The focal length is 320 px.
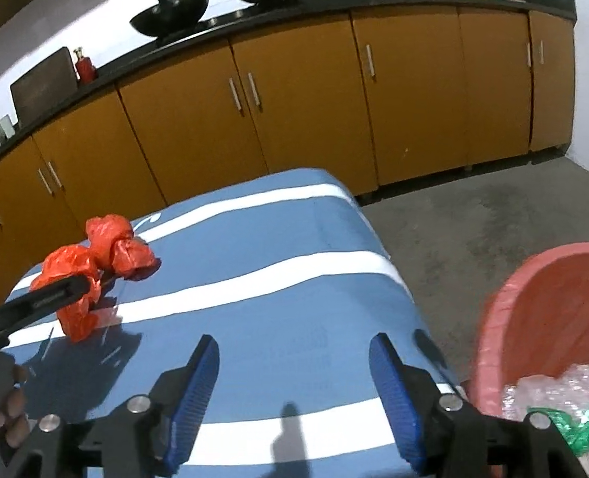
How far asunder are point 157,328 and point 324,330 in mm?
143

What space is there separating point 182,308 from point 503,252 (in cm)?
96.7

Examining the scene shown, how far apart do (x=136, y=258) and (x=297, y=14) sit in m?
0.860

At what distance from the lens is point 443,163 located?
115.5 centimetres

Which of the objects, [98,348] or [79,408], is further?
[98,348]

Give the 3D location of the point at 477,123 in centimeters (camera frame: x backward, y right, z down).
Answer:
(-106.6, 72.0, -47.2)

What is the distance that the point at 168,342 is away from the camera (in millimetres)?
231

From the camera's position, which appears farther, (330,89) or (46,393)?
(330,89)

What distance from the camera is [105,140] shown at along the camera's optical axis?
2.948ft

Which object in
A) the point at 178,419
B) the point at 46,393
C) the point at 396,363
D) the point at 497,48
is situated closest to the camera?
the point at 178,419

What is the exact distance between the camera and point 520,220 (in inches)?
37.28

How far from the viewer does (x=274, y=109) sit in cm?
95.7

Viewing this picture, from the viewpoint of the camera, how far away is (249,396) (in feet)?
0.588

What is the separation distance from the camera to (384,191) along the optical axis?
124.4cm

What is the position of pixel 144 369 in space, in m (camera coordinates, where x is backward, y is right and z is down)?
(-0.213, -0.116, 0.099)

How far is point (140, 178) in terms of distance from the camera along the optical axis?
100.0 centimetres

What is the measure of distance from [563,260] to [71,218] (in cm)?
135.0

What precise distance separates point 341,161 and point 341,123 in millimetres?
140

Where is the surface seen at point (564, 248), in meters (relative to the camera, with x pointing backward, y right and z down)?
(-0.202, 0.230, 0.003)

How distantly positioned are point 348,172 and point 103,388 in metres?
1.046

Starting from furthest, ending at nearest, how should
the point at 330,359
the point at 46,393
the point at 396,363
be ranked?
the point at 46,393 → the point at 330,359 → the point at 396,363

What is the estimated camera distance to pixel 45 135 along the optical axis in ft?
2.699
